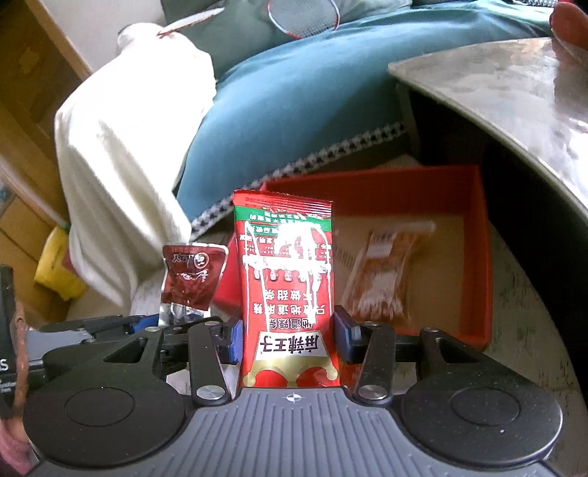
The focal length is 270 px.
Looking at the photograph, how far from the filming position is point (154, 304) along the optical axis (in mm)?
420

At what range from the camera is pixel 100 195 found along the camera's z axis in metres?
0.327

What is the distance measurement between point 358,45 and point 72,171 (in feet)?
1.643

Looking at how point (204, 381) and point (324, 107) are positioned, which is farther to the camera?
point (324, 107)

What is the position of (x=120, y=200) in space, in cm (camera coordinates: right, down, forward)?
(-24.7, -7.1, 32.5)

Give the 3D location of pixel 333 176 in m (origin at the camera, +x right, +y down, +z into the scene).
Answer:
(0.044, -0.088, 0.312)

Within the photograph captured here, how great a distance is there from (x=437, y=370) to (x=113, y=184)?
0.404 metres

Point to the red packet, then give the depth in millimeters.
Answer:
(287, 286), 118 millimeters

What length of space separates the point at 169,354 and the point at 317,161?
326 millimetres

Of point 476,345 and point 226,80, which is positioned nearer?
point 476,345

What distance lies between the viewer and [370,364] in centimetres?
6.9

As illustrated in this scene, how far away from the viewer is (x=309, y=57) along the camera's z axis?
0.419 meters

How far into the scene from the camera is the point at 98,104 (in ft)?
0.913

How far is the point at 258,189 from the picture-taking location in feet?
1.218

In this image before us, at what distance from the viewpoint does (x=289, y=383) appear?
111 millimetres

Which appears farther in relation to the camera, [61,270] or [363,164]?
[61,270]

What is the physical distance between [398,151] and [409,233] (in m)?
0.173

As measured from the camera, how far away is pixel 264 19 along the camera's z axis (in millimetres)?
580
